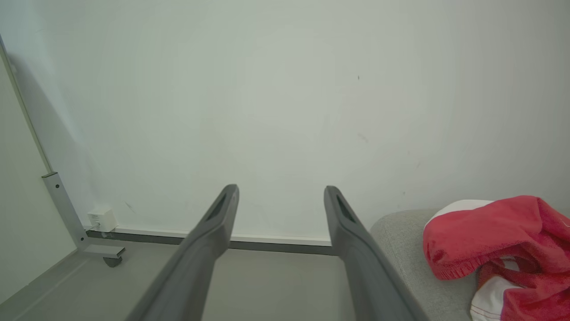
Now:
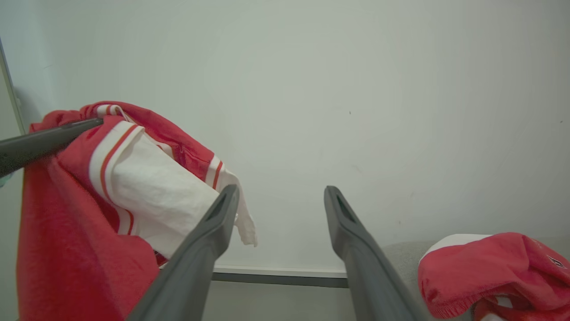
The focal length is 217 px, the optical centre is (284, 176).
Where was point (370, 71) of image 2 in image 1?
[383, 28]
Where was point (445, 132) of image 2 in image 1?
[459, 98]
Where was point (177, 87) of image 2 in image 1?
[175, 46]
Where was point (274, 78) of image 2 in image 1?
[278, 35]
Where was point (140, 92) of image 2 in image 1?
[136, 53]
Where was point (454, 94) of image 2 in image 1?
[472, 56]
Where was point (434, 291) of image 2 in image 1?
[440, 252]
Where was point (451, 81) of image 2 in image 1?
[470, 42]
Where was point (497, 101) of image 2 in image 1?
[517, 66]
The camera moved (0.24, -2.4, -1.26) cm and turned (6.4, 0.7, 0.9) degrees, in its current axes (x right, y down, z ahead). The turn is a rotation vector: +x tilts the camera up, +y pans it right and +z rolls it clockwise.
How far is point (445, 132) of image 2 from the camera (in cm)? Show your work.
In image 1: (459, 98)
Lens distortion: too large to triangulate
Depth ≈ 57.5 cm
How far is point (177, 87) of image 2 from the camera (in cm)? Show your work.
In image 1: (175, 46)
Lens distortion: small
Without the rotation = (175, 46) rotated by (-6.4, -0.7, -0.9) degrees = (176, 78)
Shift in y = 78 − 87 = -9 px, too small to triangulate
Depth ≈ 65.6 cm
